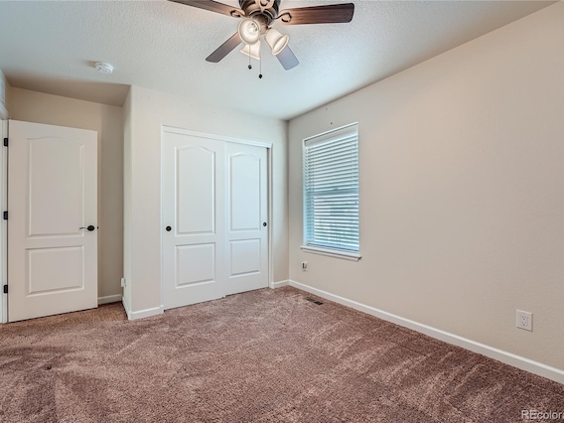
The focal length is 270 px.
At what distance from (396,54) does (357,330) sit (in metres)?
2.49

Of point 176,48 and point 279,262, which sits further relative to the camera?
point 279,262

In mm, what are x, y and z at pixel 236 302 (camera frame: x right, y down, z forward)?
(-569, 1121, 3361)

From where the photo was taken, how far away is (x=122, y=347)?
221 cm

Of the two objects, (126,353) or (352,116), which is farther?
(352,116)

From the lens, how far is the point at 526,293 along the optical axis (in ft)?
6.62

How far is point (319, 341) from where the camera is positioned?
7.92 ft

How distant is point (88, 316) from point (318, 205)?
2974mm

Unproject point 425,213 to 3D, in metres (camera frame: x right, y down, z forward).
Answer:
(1.30, 0.02, 2.58)

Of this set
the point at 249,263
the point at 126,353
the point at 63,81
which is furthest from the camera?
the point at 249,263

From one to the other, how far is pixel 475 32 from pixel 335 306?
2833 mm

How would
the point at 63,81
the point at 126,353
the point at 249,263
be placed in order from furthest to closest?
the point at 249,263 > the point at 63,81 > the point at 126,353

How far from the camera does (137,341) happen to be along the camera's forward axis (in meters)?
2.32

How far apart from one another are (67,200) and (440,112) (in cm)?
386

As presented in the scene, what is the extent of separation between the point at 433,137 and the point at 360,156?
0.76m

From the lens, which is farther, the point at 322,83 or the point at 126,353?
the point at 322,83

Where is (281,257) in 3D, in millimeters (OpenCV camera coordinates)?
(-22, 685, 4079)

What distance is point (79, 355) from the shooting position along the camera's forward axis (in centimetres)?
205

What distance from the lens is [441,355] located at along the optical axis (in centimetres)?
220

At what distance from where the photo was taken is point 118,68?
246 centimetres

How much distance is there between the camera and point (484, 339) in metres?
2.21

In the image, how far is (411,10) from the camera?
6.18 ft

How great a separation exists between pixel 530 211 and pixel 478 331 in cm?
99
